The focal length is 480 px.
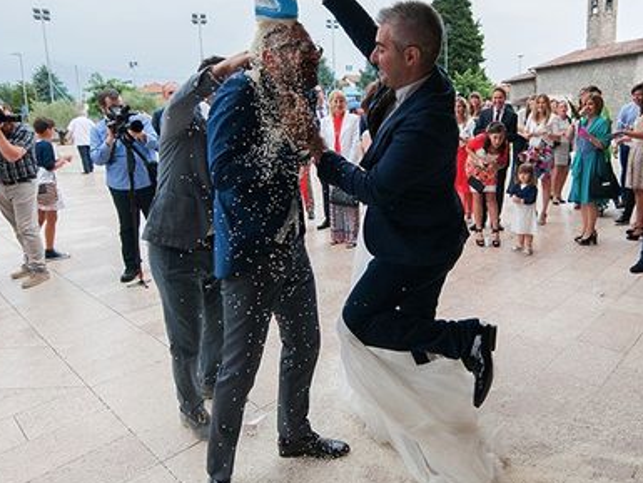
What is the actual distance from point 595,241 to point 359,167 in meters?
4.90

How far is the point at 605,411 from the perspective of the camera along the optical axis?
8.14 feet

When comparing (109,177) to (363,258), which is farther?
(109,177)

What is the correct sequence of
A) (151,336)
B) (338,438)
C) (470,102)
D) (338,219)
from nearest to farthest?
(338,438) < (151,336) < (338,219) < (470,102)

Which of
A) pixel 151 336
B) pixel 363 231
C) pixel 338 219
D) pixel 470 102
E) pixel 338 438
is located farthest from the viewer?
pixel 470 102

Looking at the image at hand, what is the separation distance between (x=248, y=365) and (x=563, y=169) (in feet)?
22.4

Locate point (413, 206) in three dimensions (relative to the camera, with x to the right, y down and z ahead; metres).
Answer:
(0.36, -0.14, 1.79)

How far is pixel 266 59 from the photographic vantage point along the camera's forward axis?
172 cm

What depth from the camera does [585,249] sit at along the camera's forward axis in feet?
17.4

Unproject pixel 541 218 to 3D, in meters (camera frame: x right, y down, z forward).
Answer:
(3.23, -0.35, 6.65)

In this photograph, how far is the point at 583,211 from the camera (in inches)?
223

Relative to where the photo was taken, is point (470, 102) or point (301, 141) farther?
point (470, 102)

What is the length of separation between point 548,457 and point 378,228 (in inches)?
54.0

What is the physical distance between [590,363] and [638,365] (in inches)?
11.5

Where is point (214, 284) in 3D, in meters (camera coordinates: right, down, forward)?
(-0.53, 0.21, 2.57)

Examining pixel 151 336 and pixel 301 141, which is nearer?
pixel 301 141

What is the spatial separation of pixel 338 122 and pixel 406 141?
4.71 meters

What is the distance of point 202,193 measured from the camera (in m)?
2.45

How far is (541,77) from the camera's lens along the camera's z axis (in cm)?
3153

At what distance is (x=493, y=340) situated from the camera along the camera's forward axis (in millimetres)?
1992

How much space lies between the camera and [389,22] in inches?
67.3

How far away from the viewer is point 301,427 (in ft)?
7.75

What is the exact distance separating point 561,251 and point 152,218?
15.0 ft
